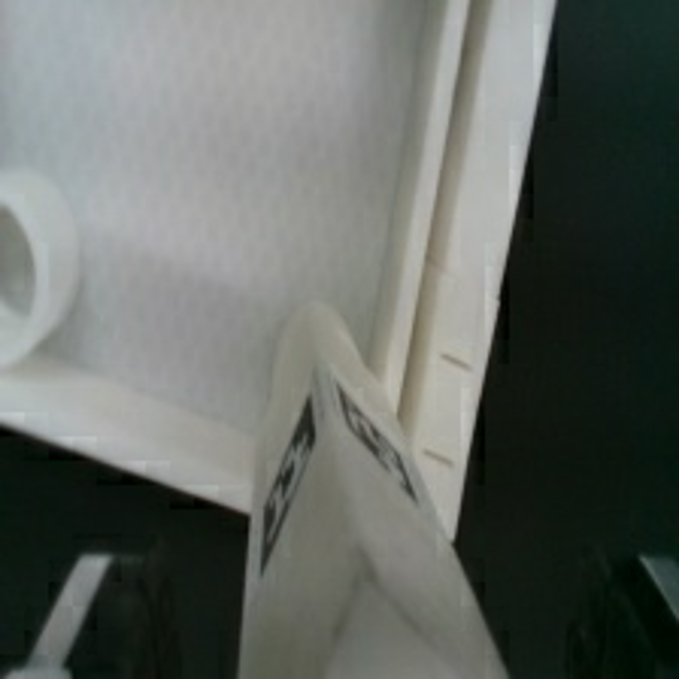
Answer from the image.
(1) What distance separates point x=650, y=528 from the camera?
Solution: About 8.4 in.
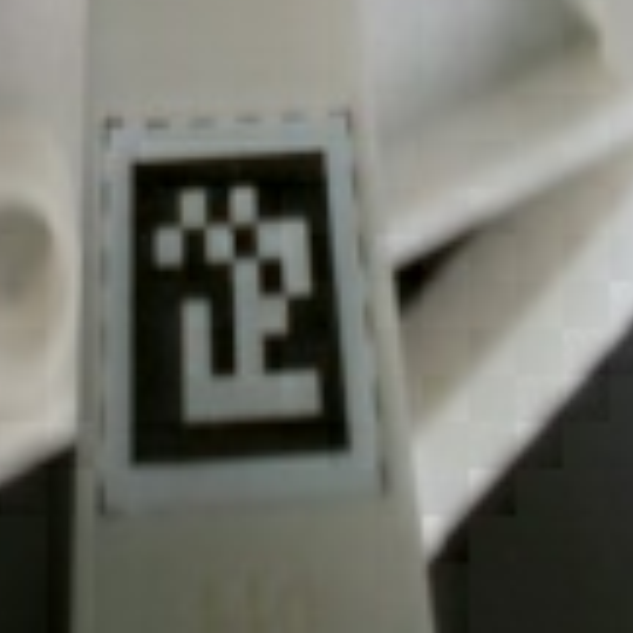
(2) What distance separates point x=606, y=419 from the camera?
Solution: About 11.9 in.
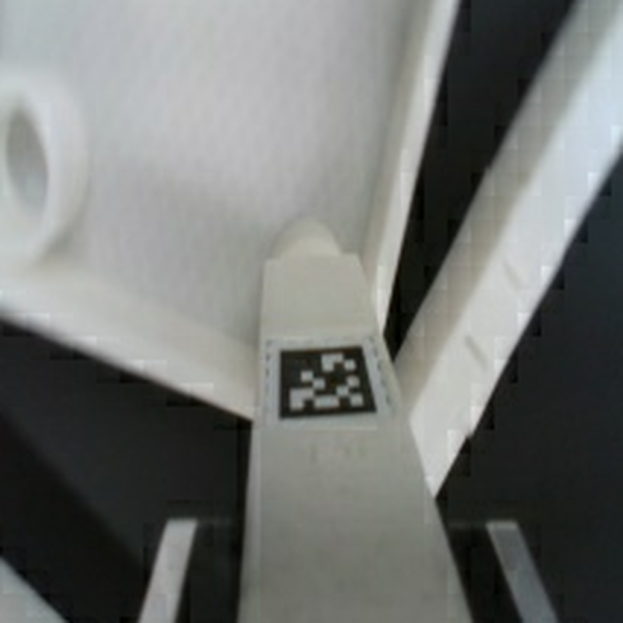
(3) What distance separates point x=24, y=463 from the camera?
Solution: About 7.7 in.
